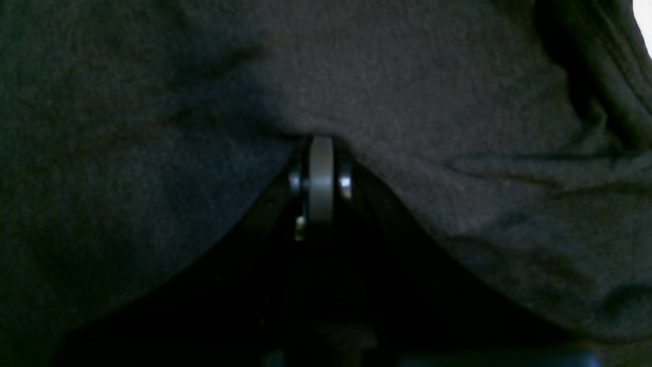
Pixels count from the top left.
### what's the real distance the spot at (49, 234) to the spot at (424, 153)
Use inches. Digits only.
5.9

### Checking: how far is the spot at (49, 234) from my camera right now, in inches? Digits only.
4.2

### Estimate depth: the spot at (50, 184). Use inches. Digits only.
4.2

